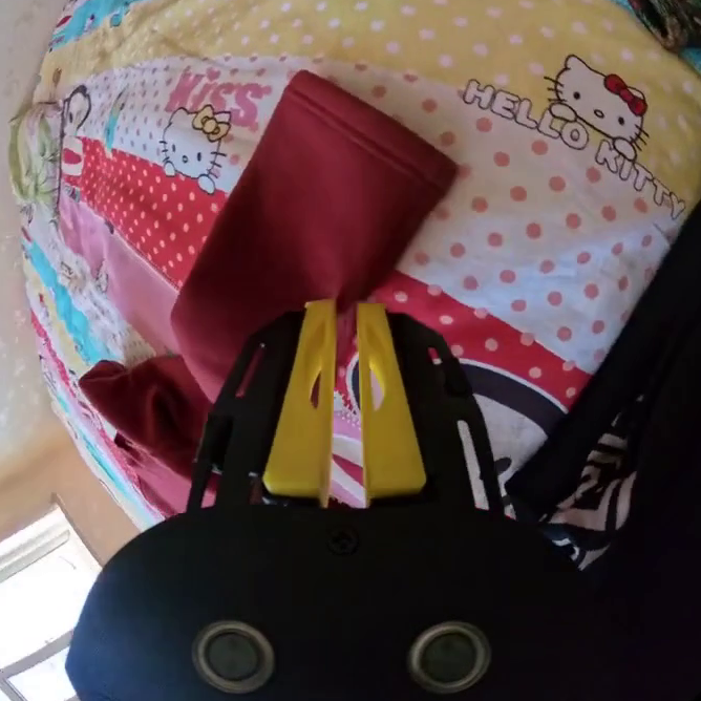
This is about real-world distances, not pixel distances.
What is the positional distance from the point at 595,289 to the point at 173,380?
361 mm

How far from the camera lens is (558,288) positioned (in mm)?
125

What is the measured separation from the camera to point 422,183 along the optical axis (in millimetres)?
126

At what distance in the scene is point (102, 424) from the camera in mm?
562

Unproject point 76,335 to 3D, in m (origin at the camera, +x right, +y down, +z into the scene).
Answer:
(-0.581, -0.013, 0.454)

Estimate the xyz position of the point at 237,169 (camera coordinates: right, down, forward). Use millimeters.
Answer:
(-75, -118, 161)

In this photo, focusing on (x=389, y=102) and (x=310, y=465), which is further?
(x=389, y=102)

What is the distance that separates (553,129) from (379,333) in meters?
0.130

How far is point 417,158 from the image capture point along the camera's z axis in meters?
0.119

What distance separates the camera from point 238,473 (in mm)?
64

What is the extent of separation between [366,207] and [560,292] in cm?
10.9

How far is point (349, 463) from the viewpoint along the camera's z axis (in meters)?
0.226

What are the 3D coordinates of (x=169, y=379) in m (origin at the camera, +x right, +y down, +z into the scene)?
(-0.196, 0.036, 0.283)

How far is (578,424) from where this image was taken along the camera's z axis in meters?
0.140

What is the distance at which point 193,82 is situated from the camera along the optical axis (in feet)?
0.484

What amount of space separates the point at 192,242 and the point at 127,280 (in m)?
0.158

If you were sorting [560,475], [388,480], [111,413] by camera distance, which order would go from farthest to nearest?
[111,413] > [560,475] > [388,480]

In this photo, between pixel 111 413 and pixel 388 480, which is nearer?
pixel 388 480

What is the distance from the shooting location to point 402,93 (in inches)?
4.48

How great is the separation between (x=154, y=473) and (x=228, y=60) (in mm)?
558

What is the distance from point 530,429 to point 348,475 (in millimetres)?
143

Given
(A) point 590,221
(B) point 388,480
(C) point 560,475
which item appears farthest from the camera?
(C) point 560,475
